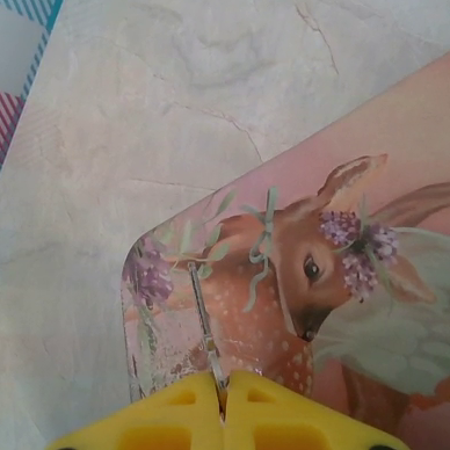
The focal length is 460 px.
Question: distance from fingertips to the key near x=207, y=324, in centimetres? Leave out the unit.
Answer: 2.2

